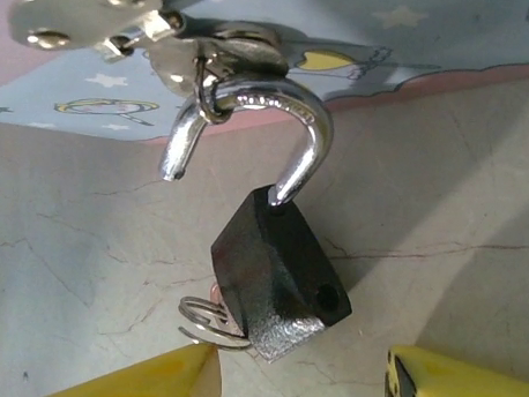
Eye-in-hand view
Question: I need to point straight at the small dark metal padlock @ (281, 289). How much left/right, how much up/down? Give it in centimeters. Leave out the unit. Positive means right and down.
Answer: [-0.4, -1.7]

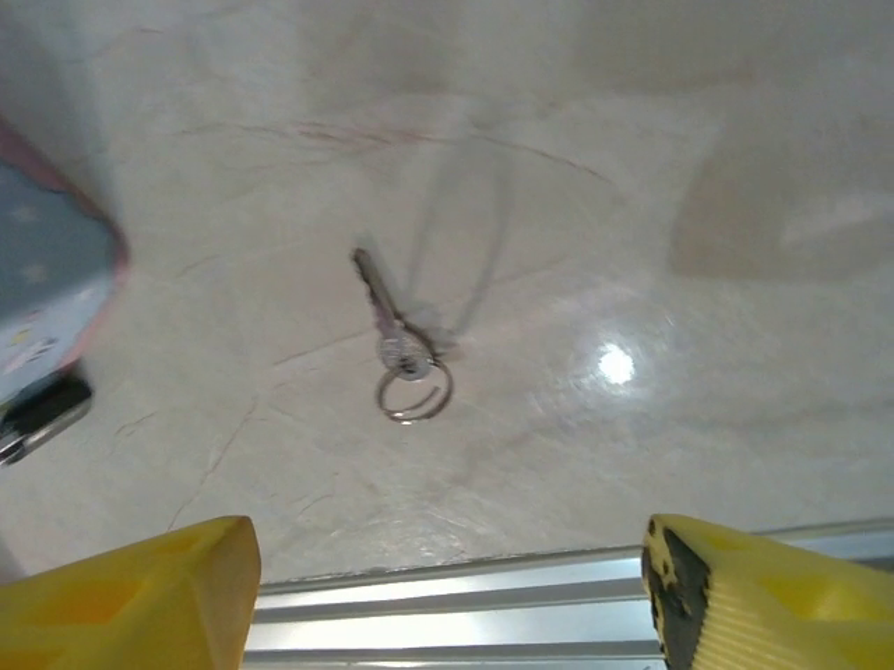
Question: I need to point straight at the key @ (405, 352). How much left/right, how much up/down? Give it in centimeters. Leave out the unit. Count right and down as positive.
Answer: [-1.2, 0.0]

